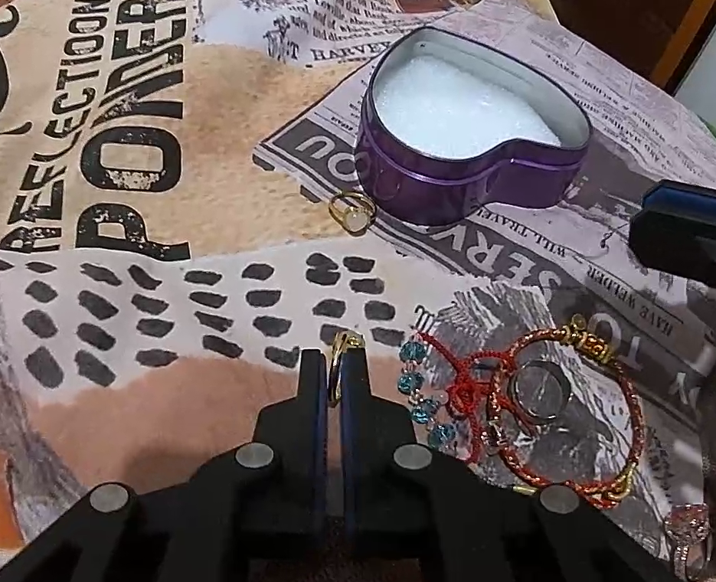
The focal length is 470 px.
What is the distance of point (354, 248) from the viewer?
16.8cm

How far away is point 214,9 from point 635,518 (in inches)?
11.60

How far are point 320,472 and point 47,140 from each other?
0.577ft

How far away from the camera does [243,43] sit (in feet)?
0.644

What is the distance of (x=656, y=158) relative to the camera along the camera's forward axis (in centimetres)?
22.5

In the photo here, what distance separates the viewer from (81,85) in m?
0.183

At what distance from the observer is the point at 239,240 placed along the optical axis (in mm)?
162

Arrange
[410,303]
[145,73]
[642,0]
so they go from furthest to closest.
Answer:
[642,0] → [145,73] → [410,303]

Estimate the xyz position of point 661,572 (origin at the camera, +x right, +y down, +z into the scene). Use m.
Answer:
(0.046, 0.044, 0.050)

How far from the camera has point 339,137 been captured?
0.200m

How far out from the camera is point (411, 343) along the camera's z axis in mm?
148

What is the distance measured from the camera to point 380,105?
7.12 inches

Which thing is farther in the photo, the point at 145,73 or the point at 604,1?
the point at 604,1

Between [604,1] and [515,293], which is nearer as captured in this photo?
[515,293]

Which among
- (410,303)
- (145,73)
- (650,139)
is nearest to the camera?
(410,303)

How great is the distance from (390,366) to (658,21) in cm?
198.3

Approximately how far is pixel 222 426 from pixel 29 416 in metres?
0.048

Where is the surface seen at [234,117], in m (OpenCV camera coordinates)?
(-0.054, -0.075, 0.191)

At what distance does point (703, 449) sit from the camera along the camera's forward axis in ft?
0.430

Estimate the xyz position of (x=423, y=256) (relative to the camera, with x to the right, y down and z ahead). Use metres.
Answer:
(0.024, -0.012, 0.169)

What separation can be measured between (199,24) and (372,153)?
0.125 meters

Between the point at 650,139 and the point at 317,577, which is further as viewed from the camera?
the point at 650,139

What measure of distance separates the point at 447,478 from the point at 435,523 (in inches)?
0.46
